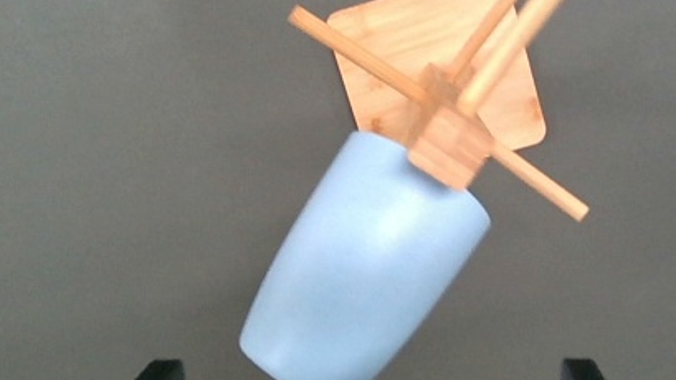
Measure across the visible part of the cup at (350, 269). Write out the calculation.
Physical size ~ 6.8 cm
Edge pixels: (292, 229), (422, 320)
Apparent size = sqrt((422 - 292)**2 + (320 - 229)**2) = 159 px
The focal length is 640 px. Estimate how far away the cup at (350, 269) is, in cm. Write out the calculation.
Depth = focal length * physical size / apparent size = 640 * 6.8 / 159 = 27.4 cm
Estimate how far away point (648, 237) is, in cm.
59.8
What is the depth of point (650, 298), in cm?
60.9
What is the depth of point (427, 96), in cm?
32.5
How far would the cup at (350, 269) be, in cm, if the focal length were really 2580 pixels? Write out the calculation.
Depth = focal length * physical size / apparent size = 2580 * 6.8 / 159 = 110.3 cm
